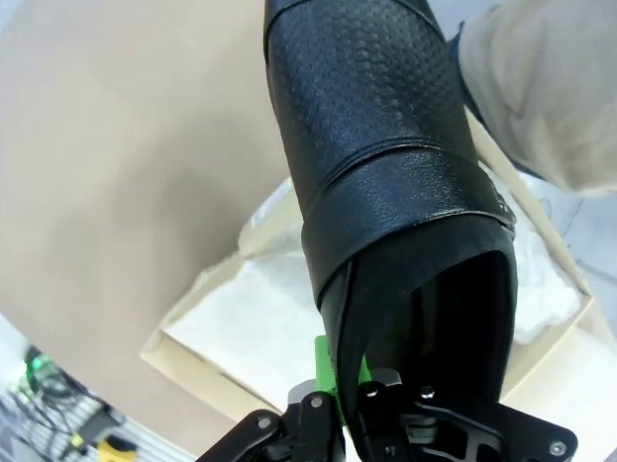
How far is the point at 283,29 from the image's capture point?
11.4 cm

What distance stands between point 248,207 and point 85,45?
0.28 metres

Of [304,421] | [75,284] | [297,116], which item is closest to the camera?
[304,421]

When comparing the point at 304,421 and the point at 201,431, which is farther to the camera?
the point at 201,431

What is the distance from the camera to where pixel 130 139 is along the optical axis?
1.146ft

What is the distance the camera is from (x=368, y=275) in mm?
91

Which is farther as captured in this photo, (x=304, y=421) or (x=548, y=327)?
(x=548, y=327)

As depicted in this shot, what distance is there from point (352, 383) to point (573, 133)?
36.4 centimetres

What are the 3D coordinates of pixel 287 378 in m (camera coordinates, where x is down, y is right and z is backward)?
(0.156, -0.023, -0.357)

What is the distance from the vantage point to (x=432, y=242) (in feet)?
0.29

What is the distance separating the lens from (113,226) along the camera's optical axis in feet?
1.22

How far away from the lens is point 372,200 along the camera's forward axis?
0.307 ft

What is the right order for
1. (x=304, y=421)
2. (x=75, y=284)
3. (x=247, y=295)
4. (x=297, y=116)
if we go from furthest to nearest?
(x=75, y=284)
(x=247, y=295)
(x=297, y=116)
(x=304, y=421)

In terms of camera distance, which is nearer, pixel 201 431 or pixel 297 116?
pixel 297 116

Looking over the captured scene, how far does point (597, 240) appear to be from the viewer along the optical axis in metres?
1.27

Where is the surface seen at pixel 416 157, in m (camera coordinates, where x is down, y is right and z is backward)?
(-0.021, 0.030, -0.096)

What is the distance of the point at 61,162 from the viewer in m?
0.35

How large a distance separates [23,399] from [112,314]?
0.39 m

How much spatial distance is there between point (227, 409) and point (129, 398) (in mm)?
158

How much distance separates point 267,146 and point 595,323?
1.757 ft

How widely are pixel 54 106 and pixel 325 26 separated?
38.7cm

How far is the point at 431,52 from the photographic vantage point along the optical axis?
108 millimetres

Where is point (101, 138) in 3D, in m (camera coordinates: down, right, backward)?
(-0.105, -0.231, -0.346)
